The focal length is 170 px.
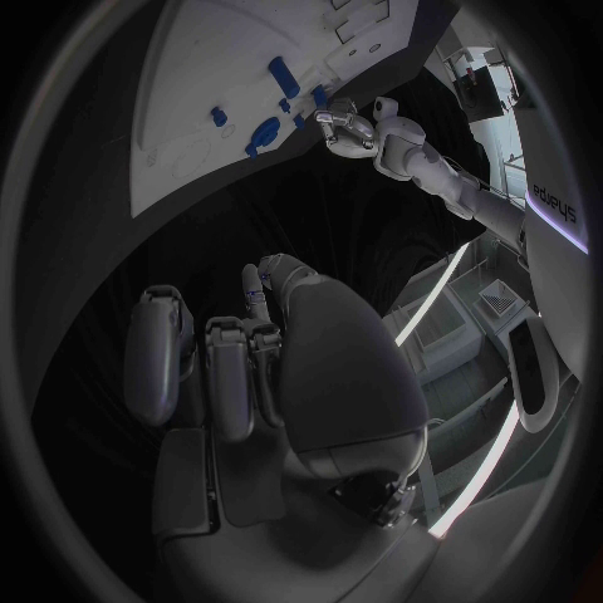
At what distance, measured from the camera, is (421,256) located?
119.7cm

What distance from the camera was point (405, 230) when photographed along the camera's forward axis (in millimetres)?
1067

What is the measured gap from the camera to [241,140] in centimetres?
23.9

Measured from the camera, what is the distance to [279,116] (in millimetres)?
245

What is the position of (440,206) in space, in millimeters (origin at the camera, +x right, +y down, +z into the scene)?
(1167, -609, 1005)

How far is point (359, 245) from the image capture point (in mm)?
1037

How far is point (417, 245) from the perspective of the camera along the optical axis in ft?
3.75

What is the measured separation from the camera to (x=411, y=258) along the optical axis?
3.886 feet

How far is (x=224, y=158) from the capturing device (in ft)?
0.83

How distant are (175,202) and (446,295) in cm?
296.6

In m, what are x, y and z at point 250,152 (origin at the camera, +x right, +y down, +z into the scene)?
(-0.093, -0.237, 0.285)

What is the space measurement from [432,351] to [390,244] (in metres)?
1.50

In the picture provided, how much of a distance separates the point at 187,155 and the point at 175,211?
0.16 m

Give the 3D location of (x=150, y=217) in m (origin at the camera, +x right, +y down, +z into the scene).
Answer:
(-0.256, -0.114, 0.216)

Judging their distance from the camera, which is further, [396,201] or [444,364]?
[444,364]

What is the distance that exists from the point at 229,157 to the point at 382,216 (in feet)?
3.38

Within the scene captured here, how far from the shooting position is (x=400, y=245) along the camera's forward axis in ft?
3.65

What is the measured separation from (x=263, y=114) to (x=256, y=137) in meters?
0.05

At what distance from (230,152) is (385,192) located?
3.355 ft
